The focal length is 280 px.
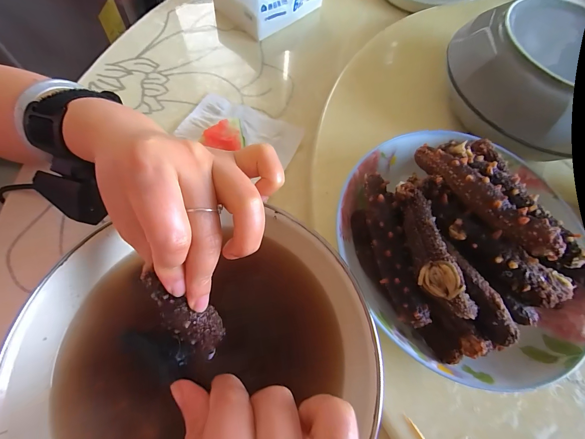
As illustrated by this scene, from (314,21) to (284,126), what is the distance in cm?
22.4

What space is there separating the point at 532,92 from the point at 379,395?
266mm

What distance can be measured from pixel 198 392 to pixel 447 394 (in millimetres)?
174

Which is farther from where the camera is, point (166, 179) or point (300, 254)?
point (300, 254)

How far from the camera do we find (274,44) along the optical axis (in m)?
0.403

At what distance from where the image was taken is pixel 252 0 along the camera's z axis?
0.351 meters

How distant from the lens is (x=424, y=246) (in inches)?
7.19

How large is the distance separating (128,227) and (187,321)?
0.213ft

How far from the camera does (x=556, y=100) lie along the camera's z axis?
231 millimetres

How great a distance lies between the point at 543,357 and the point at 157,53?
0.486 m

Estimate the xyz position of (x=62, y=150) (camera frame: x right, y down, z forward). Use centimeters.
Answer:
(-17.1, -5.1, 21.1)

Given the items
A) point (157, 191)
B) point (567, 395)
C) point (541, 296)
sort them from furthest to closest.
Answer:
1. point (567, 395)
2. point (541, 296)
3. point (157, 191)

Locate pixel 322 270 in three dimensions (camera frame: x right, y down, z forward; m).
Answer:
(0.021, 0.036, 0.200)

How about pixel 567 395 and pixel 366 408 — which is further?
pixel 567 395

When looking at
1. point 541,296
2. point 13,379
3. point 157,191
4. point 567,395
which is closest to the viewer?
point 157,191

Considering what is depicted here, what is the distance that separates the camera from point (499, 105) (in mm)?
249

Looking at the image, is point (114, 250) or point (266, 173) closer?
point (266, 173)

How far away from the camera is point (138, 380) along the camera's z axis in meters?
0.187

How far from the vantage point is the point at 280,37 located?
40.6 cm

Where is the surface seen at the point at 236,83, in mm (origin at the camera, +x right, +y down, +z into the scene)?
(-70, -168, 352)

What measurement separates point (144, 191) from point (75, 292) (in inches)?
4.28

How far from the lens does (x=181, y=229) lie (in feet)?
0.452

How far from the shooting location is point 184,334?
0.176 metres
